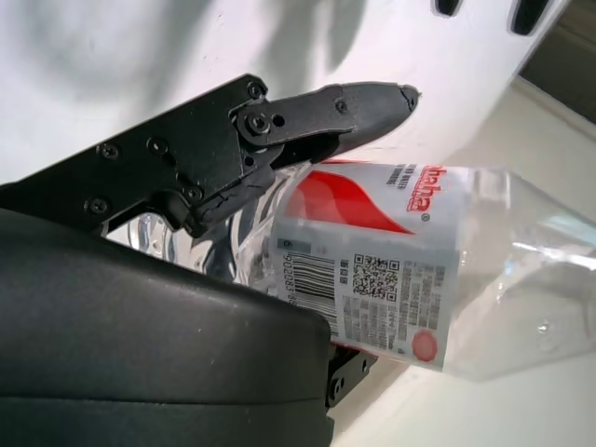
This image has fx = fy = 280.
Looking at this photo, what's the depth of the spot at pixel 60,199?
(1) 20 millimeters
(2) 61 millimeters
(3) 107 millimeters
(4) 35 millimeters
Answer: 2
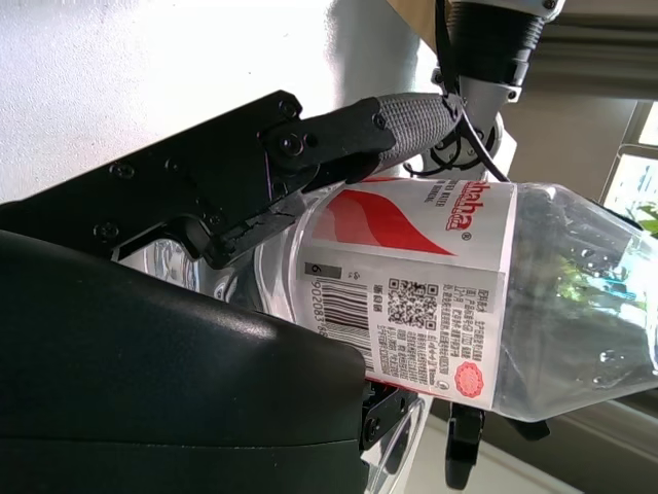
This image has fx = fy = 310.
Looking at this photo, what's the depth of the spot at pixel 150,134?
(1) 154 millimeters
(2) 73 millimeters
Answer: 1
